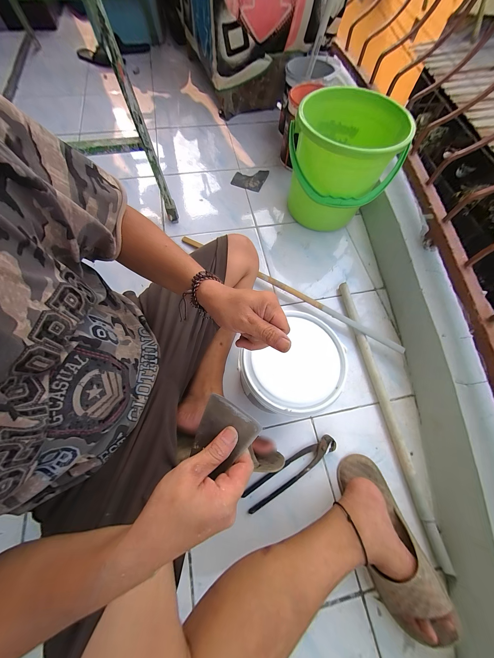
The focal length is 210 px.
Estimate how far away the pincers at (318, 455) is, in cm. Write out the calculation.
Endpoints: (248, 510), (336, 445)
Real span ≈ 23.0 cm
Apparent span = sqrt((336 - 248)^2 + (510 - 445)^2) = 109 px
Distance from the camera = focal length * real span / apparent span = 210 * 23.0 / 109 = 44.3 cm
